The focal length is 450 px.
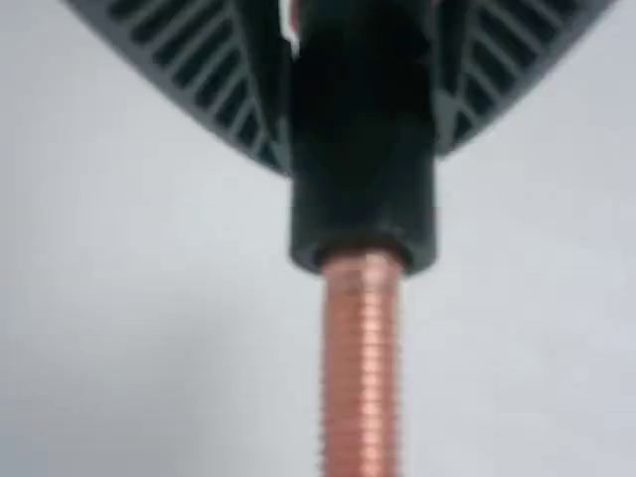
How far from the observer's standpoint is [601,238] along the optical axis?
18.9cm

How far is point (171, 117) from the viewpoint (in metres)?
0.188

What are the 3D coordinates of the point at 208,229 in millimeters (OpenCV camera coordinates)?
(-53, -4, 196)

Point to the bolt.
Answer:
(362,379)

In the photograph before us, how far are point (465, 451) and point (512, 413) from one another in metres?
0.028

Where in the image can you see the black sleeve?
(362, 199)

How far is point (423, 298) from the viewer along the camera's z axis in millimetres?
198

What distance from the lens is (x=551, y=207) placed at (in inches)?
7.38

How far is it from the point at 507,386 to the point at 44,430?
8.71 inches

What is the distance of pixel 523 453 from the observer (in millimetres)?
208

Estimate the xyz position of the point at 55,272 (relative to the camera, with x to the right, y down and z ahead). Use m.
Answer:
(-0.124, 0.015, 0.204)

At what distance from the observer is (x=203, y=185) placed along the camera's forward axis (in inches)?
7.61

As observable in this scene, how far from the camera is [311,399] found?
0.208 m

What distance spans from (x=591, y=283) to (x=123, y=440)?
0.226 metres

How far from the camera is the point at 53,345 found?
0.210 meters

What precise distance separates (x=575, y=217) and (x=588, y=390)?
0.079 meters
